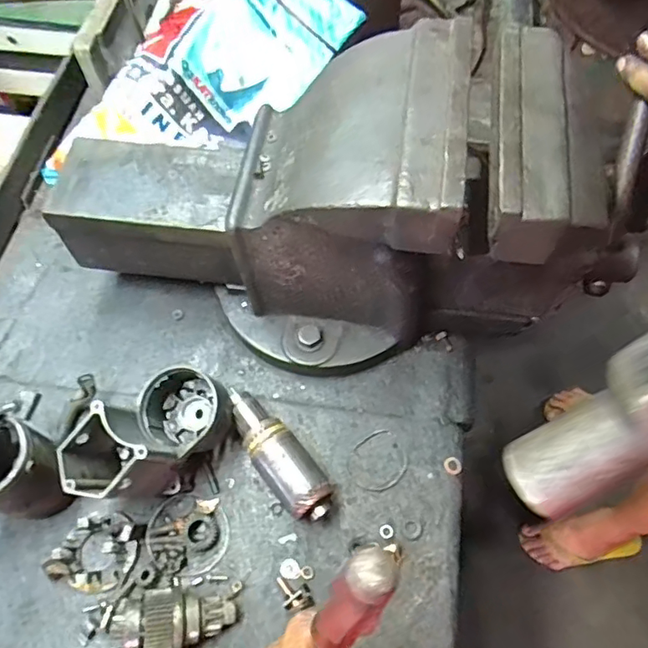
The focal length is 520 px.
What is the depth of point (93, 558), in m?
0.47
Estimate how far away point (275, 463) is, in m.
0.50
